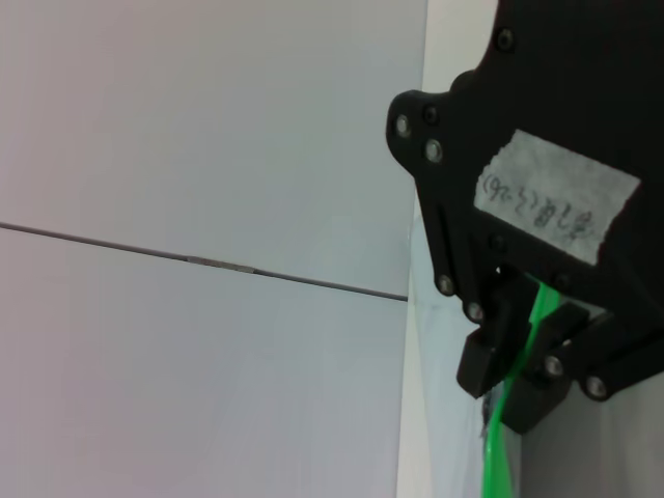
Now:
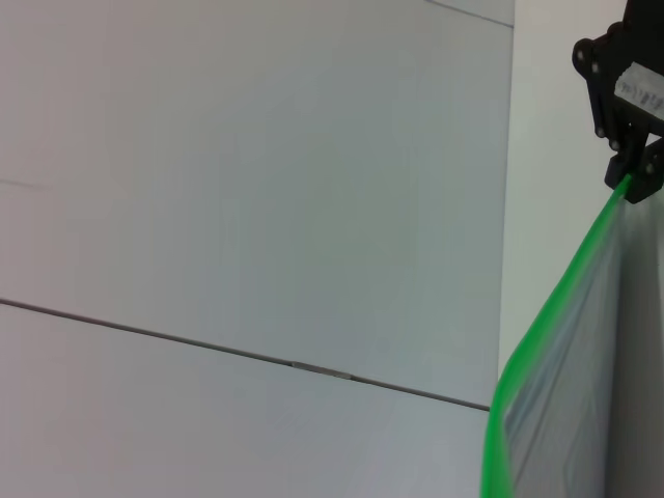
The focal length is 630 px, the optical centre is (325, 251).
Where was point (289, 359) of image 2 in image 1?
[185, 253]
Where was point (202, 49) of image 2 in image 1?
out of view
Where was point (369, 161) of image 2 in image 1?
[271, 32]
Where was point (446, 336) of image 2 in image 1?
[356, 225]
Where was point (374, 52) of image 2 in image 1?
out of view
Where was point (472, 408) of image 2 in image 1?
[382, 297]
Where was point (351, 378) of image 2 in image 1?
[254, 271]
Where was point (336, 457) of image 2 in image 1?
[239, 353]
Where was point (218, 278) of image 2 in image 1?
[97, 165]
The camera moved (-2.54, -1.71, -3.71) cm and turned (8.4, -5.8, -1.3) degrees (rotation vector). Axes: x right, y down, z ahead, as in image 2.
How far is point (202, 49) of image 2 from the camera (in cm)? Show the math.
Same point in image 1: out of view, so can't triangulate
Depth ≈ 53.9 cm
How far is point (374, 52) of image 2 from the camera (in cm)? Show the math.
Same point in image 1: out of view, so can't triangulate
Depth ≈ 57.7 cm
